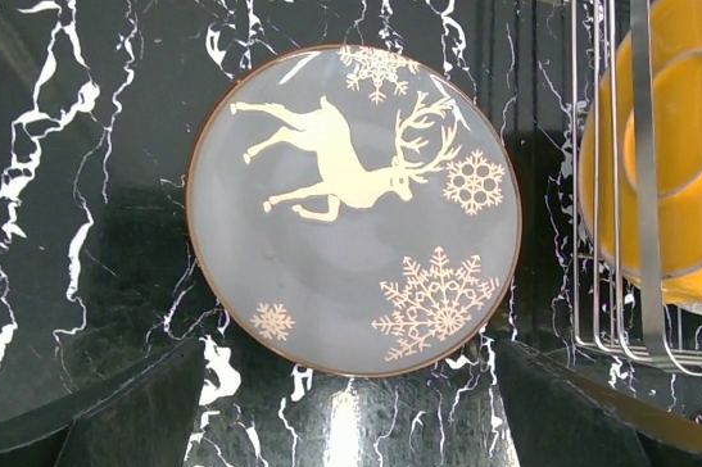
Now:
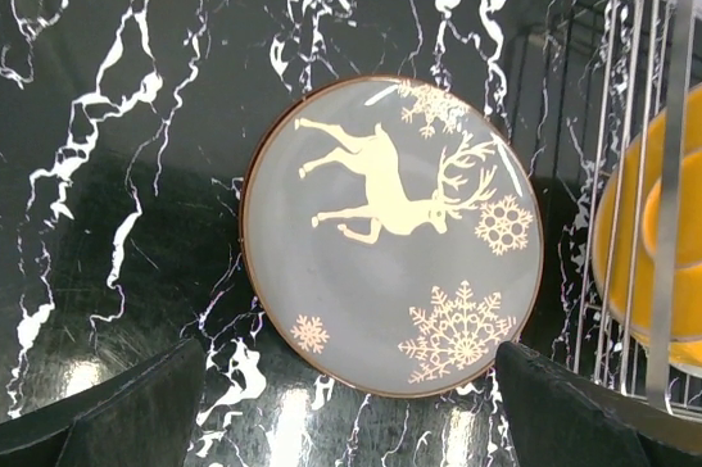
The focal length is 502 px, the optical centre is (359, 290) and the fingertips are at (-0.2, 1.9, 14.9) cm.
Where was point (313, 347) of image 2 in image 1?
[277, 334]
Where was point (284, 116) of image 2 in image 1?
[219, 101]
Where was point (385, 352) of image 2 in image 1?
[358, 331]
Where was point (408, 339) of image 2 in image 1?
[382, 315]
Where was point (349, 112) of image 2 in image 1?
[290, 88]
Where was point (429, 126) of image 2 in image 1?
[378, 90]
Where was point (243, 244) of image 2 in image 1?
[189, 238]
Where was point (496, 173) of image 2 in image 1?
[458, 129]
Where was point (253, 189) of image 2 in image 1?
[195, 181]
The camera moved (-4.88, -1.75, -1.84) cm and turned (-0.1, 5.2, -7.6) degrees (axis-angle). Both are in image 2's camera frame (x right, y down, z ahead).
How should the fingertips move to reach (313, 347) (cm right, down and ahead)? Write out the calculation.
Match in image 1: (277, 334)
Lens distortion: small
Without the rotation = (277, 334) rotated by (0.1, -5.2, 7.6) degrees = (224, 319)
Parallax in x = 224 - 313 = -89 px
Pixels from centre = 224 - 359 = -135 px
Depth = (focal length × move right - pixels from centre × move ahead) / parallax = (502 × (-4.88) - (-135) × (-1.84)) / (-89) = (-2449.76 - 248.4) / (-89) = -2698.16 / (-89) = 30.3 cm
Right of the camera = (x - centre x) × depth / focal length = (313 - 359) × 30.3 / 502 = -2.8 cm
Down from the camera = (y - centre y) × depth / focal length = (347 - 290) × 30.3 / 502 = 3.4 cm
Offset = (right, down, depth) - fingertips = (-2.8, 3.4, 30.3) - (-0.2, 1.9, 14.9) = (-2.6, 1.5, 15.4) cm
Would the fingertips close on that exact spot? no
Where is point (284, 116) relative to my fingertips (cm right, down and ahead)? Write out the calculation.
Match in image 1: (219, 101)
Lens distortion: small
Without the rotation = (219, 101) rotated by (0.1, -5.2, 7.6) degrees = (196, 74)
Parallax in x = 196 - 284 = -88 px
Pixels from centre = 196 - 359 = -163 px
Depth = (focal length × move right - pixels from centre × move ahead) / parallax = (502 × (-4.88) - (-163) × (-1.84)) / (-88) = (-2449.76 - 299.92) / (-88) = -2749.68 / (-88) = 31.2 cm
Right of the camera = (x - centre x) × depth / focal length = (284 - 359) × 31.2 / 502 = -4.7 cm
Down from the camera = (y - centre y) × depth / focal length = (116 - 290) × 31.2 / 502 = -10.8 cm
Offset = (right, down, depth) - fingertips = (-4.7, -10.8, 31.2) - (-0.2, 1.9, 14.9) = (-4.5, -12.7, 16.3) cm
Would the fingertips close on that exact spot? no
